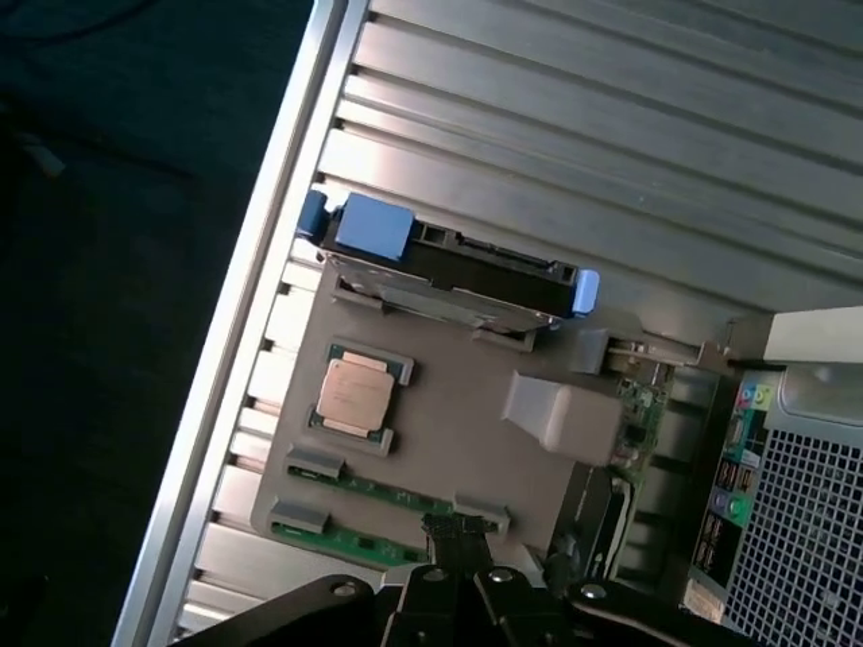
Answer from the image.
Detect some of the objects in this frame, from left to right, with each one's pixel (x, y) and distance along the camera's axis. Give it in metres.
green RAM stick: [351, 545], 0.328 m
green RAM stick: [364, 487], 0.332 m

